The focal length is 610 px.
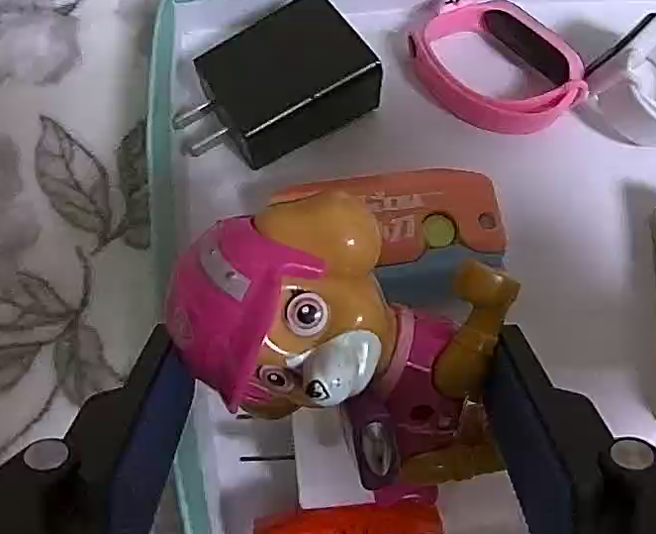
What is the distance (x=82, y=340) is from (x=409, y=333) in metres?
0.125

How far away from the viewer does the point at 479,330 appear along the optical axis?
0.360 ft

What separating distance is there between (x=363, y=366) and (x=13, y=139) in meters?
0.180

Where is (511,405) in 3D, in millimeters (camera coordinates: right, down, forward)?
(30, 24, 97)

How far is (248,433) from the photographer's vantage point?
0.182 m

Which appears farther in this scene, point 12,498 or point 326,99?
point 326,99

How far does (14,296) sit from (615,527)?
19.4 centimetres

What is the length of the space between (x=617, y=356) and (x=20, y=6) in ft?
0.926

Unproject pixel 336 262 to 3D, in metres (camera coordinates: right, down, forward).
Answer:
(0.001, -0.001, 0.102)

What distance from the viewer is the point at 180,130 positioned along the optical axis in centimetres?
20.6

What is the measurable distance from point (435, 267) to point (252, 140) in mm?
69

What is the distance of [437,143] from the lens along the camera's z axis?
21.3cm

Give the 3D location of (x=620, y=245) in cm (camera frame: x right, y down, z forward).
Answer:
(10.7, -0.5, 20.4)

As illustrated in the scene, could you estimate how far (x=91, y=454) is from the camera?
78 millimetres

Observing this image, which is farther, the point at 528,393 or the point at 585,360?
the point at 585,360

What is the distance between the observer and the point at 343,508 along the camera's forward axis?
0.519ft

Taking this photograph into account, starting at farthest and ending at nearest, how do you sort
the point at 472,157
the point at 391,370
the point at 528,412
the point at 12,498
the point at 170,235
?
the point at 472,157 > the point at 170,235 > the point at 391,370 > the point at 528,412 > the point at 12,498

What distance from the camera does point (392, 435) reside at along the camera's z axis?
11.3cm

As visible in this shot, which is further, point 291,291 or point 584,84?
point 584,84

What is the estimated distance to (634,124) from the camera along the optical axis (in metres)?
0.201

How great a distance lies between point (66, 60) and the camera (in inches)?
8.72

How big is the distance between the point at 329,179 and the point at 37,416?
0.408ft

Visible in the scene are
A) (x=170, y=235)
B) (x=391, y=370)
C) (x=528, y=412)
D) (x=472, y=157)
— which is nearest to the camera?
(x=528, y=412)
